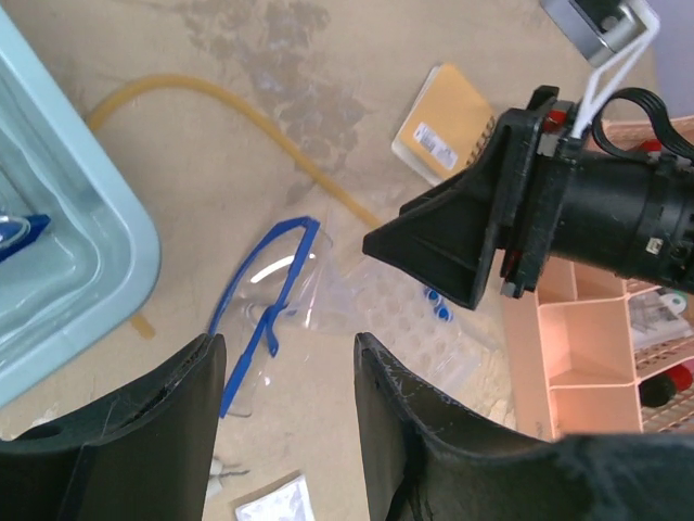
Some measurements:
Would you say the spot at pixel (495, 77) sits under 27 cm away from the camera?
no
Work out how far the spot at pixel (505, 206) is from the camera's viewpoint. Use cm.
22.3 cm
whether the spot at pixel (131, 150) is farther from the viewer than the spot at pixel (442, 460)
yes
At what distance from the camera does the spot at pixel (126, 21) appear? Use cm.
31.6 cm
What's the distance to the spot at pixel (292, 122) from the camera position? Use cm.
37.8 cm
How distant is the spot at pixel (292, 122) from the spot at pixel (194, 172)? Use cm.
9.2 cm
What's the z-distance of the spot at pixel (194, 172) from the camera? Use cm.
33.6 cm
